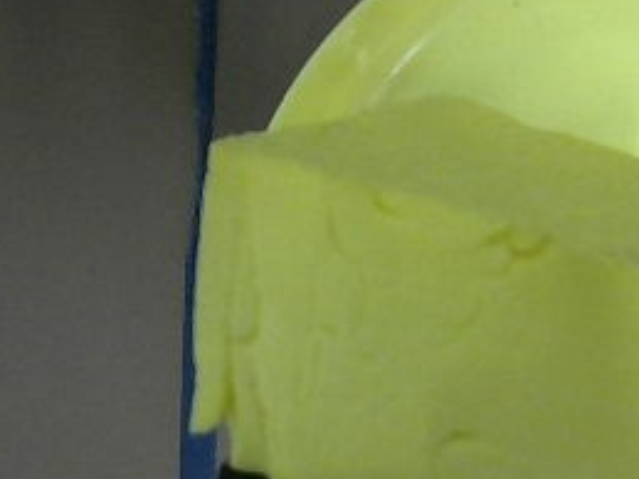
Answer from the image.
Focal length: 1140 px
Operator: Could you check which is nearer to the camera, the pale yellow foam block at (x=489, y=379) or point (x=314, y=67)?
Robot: The pale yellow foam block at (x=489, y=379)
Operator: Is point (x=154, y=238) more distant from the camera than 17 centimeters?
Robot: Yes
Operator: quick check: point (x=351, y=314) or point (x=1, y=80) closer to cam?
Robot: Point (x=351, y=314)
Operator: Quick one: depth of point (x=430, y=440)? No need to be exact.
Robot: 13 centimeters
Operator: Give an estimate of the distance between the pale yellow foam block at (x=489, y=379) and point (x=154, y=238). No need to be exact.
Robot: 16 centimeters
